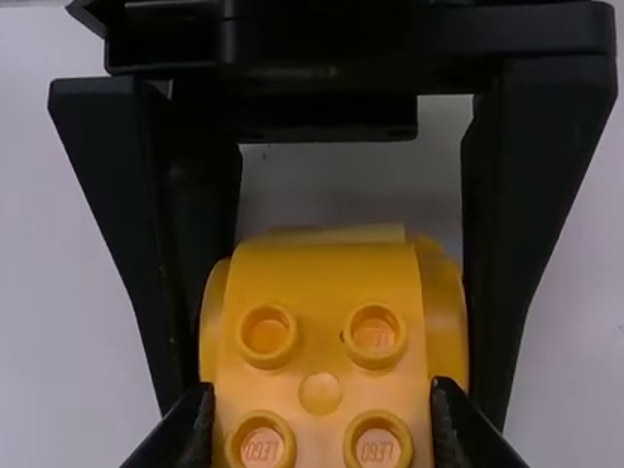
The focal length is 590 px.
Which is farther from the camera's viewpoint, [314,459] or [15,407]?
[15,407]

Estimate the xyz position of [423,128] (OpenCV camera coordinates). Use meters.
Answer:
(0.034, -0.032, 0.178)

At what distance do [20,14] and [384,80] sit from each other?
0.186 meters

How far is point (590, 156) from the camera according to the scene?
9.2 cm

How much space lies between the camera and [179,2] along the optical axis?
0.334 ft

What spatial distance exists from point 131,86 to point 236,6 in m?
0.023

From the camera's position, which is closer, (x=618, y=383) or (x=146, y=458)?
(x=146, y=458)

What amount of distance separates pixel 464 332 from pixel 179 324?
2.16 inches

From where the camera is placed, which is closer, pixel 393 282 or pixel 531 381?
pixel 393 282

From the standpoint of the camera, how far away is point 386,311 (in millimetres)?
90

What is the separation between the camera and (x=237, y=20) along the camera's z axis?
97mm

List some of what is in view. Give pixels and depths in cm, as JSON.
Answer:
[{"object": "upright side walls", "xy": [447, 318], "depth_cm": 10.4}]

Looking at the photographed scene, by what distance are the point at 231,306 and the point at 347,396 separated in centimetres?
2.3

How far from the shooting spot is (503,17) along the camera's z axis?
0.088 meters

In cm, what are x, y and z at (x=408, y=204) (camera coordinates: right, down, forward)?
(2.7, -0.8, 16.6)

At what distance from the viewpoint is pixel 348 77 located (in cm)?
10.2

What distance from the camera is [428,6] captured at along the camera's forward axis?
0.301 ft

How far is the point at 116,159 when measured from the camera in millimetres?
104
